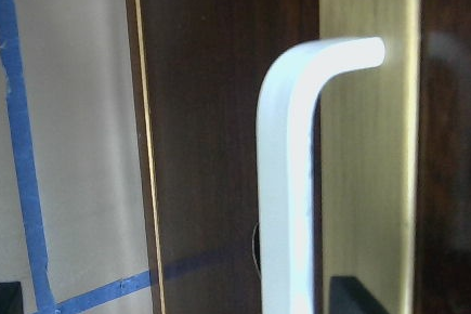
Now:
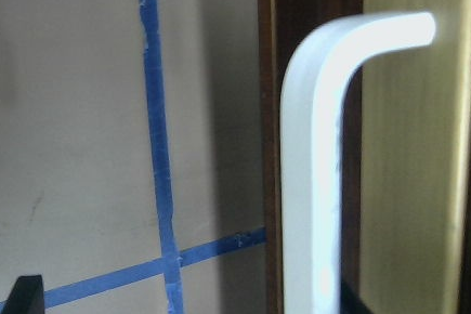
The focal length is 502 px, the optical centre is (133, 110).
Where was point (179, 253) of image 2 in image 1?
[56, 306]
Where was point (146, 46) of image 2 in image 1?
[9, 90]
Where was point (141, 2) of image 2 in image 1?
[1, 45]
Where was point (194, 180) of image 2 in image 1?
[69, 227]
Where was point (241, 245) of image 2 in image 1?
[124, 291]
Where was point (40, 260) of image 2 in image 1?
out of view
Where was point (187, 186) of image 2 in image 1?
[62, 234]
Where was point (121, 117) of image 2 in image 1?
out of view
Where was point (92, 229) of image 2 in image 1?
out of view
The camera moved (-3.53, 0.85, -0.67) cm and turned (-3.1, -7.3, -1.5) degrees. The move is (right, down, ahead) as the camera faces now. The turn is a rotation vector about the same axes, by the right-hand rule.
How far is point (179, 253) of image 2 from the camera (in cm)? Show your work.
Same point in image 1: (56, 306)
Lens distortion: small
With the camera's turn undone = (56, 306) rotated by (3.1, 7.3, 1.5) degrees = (117, 272)
Shift in x = 117 - 179 = -62 px
Pixels from centre = 117 - 133 = -16 px
Depth = (focal length * move right - pixels from centre * move ahead) / shift = (502 * (-3.53) - (-16) * (-0.67)) / (-62) = (-1772.06 - 10.72) / (-62) = -1782.78 / (-62) = 28.8 cm
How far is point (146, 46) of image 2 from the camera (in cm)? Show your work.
Same point in image 1: (9, 90)
Lens distortion: small
With the camera's turn undone = (9, 90) rotated by (3.1, 7.3, 1.5) degrees = (76, 61)
Shift in x = 76 - 146 = -70 px
Pixels from centre = 76 - 133 = -57 px
Depth = (focal length * move right - pixels from centre * move ahead) / shift = (502 * (-3.53) - (-57) * (-0.67)) / (-70) = (-1772.06 - 38.19) / (-70) = -1810.25 / (-70) = 25.9 cm
